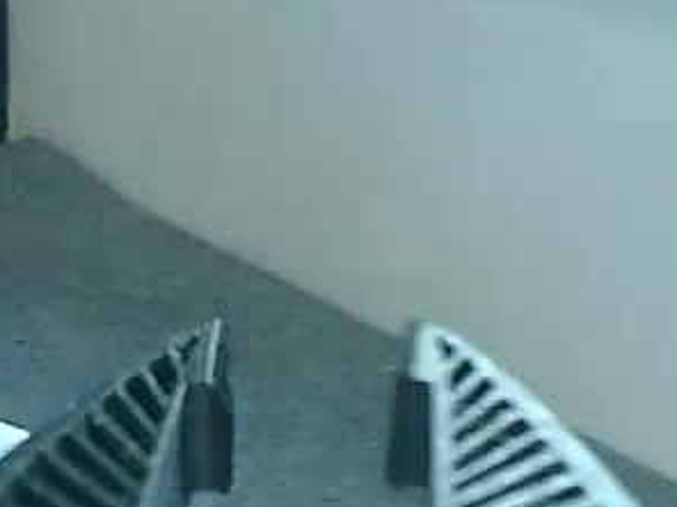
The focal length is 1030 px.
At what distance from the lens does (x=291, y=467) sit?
1.598ft

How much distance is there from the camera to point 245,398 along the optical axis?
52.6cm

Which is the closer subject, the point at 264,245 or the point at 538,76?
the point at 538,76

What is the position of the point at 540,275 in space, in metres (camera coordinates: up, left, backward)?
(-0.011, -0.104, -0.536)

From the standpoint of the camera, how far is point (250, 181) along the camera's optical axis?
2.133 feet

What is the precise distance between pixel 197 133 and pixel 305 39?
0.122 m

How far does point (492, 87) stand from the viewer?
1.690 feet

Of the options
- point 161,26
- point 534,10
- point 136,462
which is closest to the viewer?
point 136,462

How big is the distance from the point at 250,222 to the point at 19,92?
0.249 meters

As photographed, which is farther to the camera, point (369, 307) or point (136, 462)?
point (369, 307)

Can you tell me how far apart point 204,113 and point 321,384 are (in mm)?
209

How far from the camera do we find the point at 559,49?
485 mm

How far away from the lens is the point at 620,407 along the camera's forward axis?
530 mm

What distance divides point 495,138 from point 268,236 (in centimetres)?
18.5

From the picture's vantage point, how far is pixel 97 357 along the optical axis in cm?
54.1

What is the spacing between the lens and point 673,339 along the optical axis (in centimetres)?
50.2

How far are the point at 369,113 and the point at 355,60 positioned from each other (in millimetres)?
30

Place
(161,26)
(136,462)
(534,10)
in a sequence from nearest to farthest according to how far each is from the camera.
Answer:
(136,462) < (534,10) < (161,26)

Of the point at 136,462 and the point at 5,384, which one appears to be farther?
the point at 5,384

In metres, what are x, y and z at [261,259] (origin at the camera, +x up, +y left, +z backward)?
(-0.004, 0.049, -0.656)

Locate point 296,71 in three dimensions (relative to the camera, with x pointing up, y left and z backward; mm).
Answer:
(106, 25, -593)

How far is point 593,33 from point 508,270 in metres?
0.137

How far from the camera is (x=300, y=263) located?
0.641 m
